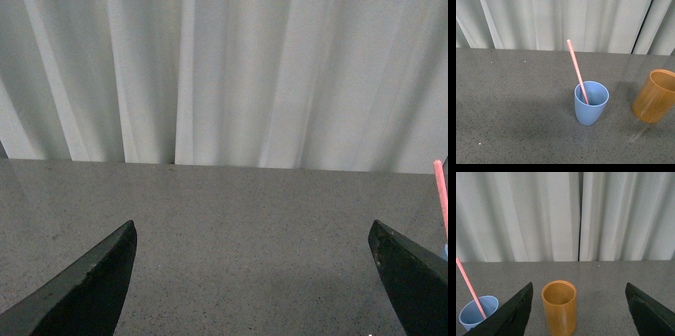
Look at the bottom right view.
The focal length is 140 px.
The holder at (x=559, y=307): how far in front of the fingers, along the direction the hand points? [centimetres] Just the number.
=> 11.7
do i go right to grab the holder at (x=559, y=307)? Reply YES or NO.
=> NO.
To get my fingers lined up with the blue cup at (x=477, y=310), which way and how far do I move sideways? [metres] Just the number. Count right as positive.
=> -0.231
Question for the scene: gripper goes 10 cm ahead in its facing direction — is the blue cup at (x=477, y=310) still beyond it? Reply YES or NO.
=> YES.
